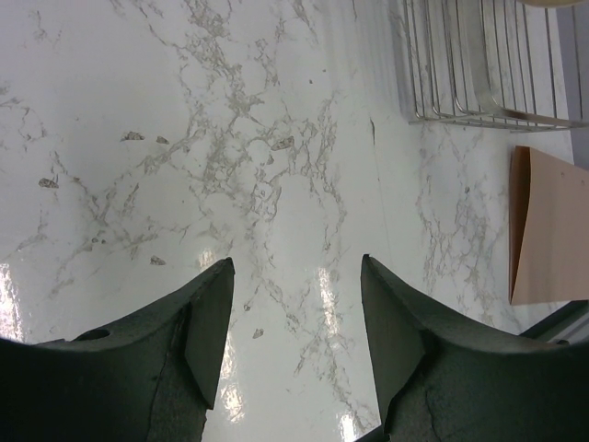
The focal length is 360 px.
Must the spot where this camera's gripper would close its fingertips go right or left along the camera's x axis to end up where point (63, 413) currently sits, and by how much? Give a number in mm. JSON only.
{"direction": "left", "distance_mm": 31}

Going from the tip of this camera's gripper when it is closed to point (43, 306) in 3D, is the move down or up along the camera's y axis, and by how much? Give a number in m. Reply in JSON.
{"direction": "down", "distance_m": 0.035}

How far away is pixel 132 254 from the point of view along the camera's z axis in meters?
0.256

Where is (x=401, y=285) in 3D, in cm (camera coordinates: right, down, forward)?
(3.1, 1.9, 10.9)

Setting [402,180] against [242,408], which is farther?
[402,180]

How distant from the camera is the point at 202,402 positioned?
0.336ft

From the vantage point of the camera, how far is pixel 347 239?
364mm

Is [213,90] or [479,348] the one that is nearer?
[479,348]

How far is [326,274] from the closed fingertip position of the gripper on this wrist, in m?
0.202

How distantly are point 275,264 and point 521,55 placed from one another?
55.2cm

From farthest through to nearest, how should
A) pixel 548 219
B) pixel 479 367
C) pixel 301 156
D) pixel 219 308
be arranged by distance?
pixel 548 219 → pixel 301 156 → pixel 219 308 → pixel 479 367

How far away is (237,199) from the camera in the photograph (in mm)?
301

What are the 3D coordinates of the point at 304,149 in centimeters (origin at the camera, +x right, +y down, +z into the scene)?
(0.4, -6.8, 34.0)

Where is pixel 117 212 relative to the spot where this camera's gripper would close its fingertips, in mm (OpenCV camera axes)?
(-126, -26, 102)

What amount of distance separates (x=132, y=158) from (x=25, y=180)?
0.065m

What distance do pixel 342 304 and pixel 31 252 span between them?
0.257 meters

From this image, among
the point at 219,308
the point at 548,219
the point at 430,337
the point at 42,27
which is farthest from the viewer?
the point at 548,219

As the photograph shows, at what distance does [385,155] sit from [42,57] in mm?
312

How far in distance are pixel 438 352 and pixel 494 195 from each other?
52.1cm

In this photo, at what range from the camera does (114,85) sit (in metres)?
0.254

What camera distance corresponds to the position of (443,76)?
1.515 ft

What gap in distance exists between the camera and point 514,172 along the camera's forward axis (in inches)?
21.45

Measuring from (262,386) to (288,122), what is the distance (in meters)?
0.234

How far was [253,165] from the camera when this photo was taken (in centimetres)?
31.1

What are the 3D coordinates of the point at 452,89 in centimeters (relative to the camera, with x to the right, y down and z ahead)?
(20.1, -17.4, 47.0)

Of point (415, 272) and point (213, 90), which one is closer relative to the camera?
point (213, 90)

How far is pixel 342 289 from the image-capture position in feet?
1.172
